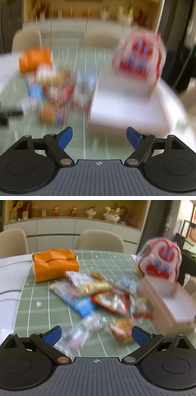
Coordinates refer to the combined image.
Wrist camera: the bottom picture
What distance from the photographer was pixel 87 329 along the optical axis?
232 millimetres

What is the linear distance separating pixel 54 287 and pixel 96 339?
0.181m

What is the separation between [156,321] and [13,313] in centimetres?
36.8

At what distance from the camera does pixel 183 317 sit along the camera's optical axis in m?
0.322

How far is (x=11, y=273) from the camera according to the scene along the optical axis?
0.341 metres

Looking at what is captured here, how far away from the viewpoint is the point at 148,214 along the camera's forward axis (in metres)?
2.161

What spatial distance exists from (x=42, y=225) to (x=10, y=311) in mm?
1074

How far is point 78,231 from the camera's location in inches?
40.99

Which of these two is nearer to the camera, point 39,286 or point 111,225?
point 39,286

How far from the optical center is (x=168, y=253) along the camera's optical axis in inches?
14.91

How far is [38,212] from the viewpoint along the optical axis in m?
0.889

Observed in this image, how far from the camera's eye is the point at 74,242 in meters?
1.110

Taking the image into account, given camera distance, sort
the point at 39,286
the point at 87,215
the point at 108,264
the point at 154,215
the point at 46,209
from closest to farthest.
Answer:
1. the point at 39,286
2. the point at 108,264
3. the point at 46,209
4. the point at 87,215
5. the point at 154,215

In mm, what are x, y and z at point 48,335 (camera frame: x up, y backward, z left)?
(-36, -98, 48)

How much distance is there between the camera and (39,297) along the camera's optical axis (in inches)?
10.76

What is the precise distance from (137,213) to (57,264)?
1.464 metres

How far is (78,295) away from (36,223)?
110.4 centimetres

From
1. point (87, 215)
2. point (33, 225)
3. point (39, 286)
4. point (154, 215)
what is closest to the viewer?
point (39, 286)

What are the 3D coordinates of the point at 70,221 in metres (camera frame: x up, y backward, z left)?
(0.793, -0.948, 0.280)

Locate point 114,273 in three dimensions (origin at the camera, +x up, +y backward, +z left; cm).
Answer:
(10.3, -45.4, -6.7)

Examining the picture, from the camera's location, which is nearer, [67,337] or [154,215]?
[67,337]

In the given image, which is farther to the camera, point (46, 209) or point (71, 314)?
point (46, 209)

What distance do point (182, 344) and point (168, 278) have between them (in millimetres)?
453
